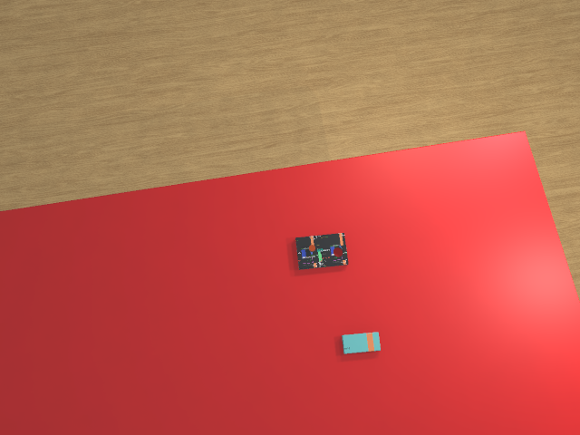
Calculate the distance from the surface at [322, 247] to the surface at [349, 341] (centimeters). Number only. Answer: 17
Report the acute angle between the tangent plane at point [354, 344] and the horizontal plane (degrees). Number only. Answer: 0
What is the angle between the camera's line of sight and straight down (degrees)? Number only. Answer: 14
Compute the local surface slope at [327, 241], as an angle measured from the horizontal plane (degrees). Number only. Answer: 0
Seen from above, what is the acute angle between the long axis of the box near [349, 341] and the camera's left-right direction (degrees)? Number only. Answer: 5
